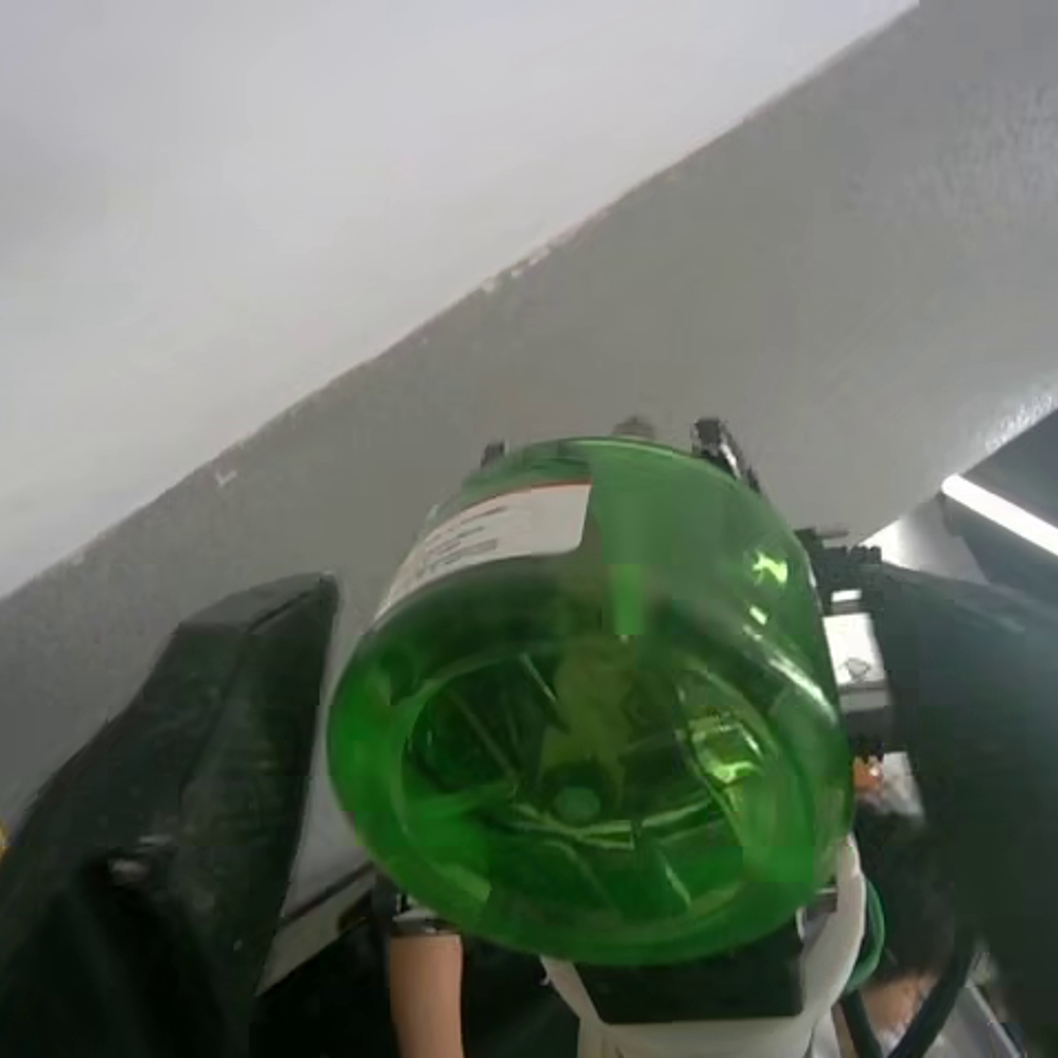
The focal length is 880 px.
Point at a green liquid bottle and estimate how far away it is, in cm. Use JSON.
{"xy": [585, 704], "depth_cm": 8.0}
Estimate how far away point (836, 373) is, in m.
0.736
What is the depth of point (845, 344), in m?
0.729
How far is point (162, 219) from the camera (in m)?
0.254
